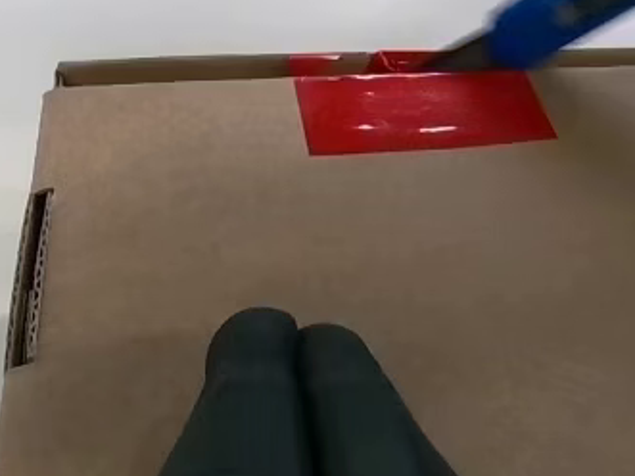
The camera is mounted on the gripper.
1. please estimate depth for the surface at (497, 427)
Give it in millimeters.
105 millimeters
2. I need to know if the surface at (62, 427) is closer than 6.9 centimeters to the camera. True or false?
False
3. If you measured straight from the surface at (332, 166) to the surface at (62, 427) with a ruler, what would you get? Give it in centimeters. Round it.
7 centimeters
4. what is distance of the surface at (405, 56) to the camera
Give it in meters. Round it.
0.16 meters
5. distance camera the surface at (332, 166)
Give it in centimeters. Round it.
14 centimeters
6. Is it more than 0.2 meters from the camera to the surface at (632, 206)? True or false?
False
